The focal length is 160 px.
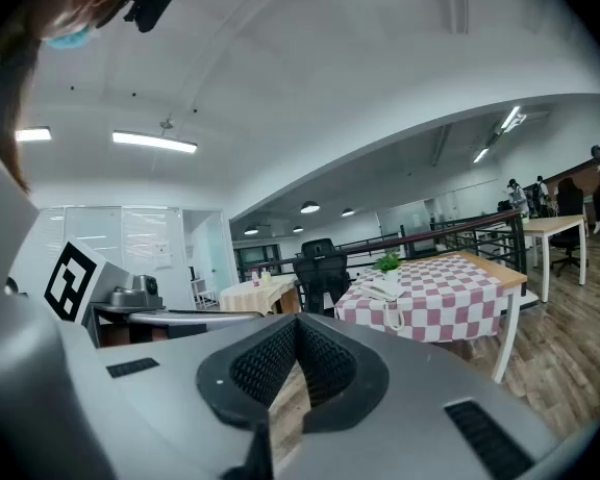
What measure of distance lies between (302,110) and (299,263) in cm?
242.7

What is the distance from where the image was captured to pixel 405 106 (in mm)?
1291

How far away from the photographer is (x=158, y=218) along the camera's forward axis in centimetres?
229.8

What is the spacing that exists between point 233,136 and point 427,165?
19.037 ft

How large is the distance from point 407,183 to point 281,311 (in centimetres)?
551.7

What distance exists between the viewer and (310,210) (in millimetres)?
4144

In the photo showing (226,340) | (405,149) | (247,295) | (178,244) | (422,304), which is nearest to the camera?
(226,340)

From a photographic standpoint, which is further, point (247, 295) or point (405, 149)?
point (405, 149)

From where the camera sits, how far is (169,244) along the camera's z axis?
94.35 inches

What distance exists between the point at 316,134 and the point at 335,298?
7.222 ft

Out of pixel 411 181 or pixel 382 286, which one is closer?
pixel 382 286

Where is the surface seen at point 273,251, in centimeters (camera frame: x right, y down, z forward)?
(-104.6, 45.5, 612.9)

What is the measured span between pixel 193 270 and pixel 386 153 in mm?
6763

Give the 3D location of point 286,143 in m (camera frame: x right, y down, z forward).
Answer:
(-0.215, -1.642, 2.405)

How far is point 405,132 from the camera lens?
1389 mm

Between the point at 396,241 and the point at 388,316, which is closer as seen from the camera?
the point at 388,316

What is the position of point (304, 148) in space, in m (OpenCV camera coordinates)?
(0.076, -1.395, 2.190)

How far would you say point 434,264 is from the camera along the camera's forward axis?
1.02 meters

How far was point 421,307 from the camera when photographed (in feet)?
1.95

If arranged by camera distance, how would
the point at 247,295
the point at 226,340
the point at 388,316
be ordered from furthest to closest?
1. the point at 247,295
2. the point at 388,316
3. the point at 226,340

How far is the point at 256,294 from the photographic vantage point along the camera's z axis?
157.8cm

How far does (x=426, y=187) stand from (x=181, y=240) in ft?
22.69

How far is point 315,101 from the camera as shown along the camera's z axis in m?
2.00
